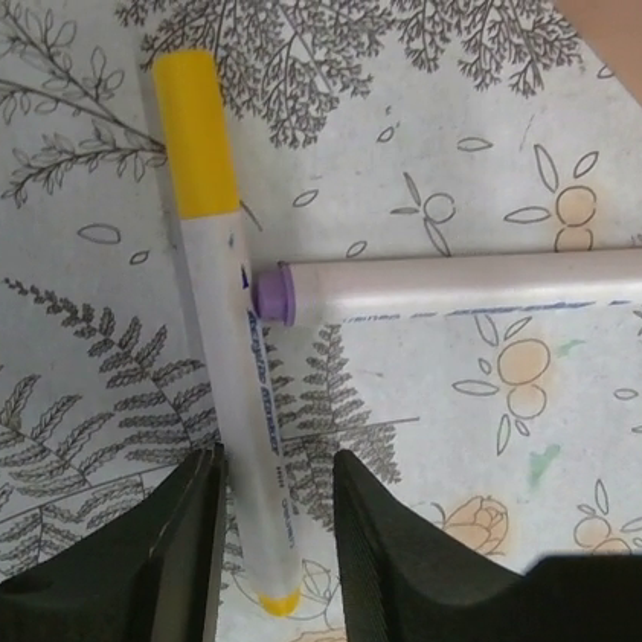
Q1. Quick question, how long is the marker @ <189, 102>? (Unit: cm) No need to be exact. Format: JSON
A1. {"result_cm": 13}

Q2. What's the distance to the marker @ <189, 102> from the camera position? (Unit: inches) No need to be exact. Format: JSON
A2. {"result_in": 5}

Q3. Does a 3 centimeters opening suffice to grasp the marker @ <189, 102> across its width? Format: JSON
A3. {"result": true}

